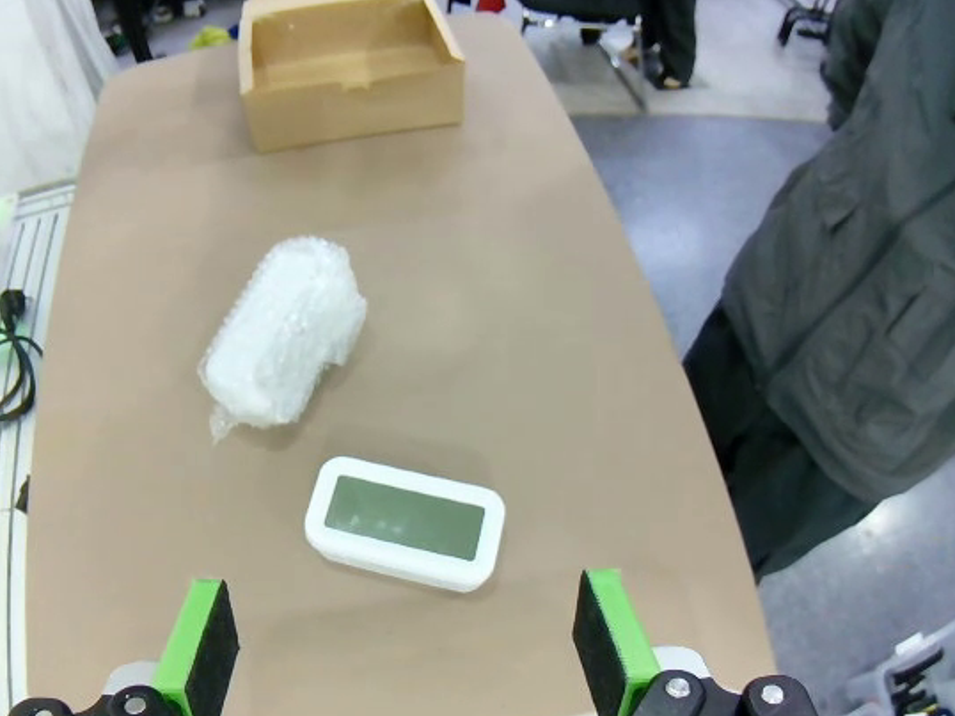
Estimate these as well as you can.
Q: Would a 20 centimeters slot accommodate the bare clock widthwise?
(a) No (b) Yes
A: b
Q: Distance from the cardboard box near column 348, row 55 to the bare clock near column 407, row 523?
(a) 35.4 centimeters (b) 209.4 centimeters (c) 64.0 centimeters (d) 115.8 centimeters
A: c
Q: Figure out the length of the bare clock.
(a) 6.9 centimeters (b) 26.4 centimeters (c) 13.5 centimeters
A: c
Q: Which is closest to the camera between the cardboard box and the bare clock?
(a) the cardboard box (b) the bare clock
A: b
